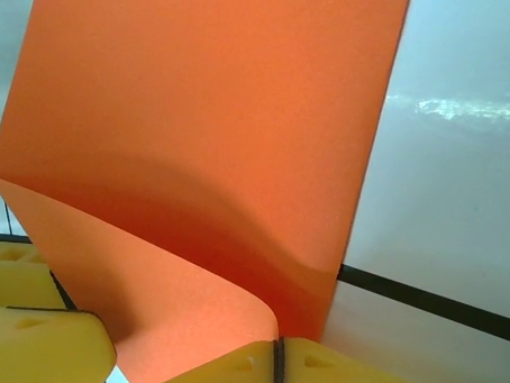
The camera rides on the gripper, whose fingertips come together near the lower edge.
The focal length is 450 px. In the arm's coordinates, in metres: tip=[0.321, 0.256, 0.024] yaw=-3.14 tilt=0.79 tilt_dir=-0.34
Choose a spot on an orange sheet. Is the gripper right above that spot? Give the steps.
Orange sheet: pixel (189, 122)
Going straight down, the gripper lands at: (315, 342)
Gap right in the picture ~ -0.032 m
Gap up in the picture ~ 0.049 m
Picture right, in the arm's axes = (cos(yaw), sin(yaw)) = (cos(-3.14), sin(-3.14)) = (-1.000, -0.002)
Picture up, in the arm's axes = (-sin(yaw), cos(yaw)) = (0.002, -1.000)
Move = gap right * picture right + gap up * picture up = -0.032 * (-1.000, -0.002) + 0.049 * (0.002, -1.000) = (0.032, -0.049) m
New position = tip + move = (0.321, 0.256) + (0.032, -0.049) = (0.353, 0.207) m
Length of the move = sqrt(0.032**2 + (-0.049)**2) = 0.059 m
Lined up (within 0.02 m)? 0.059 >= 0.02, so no
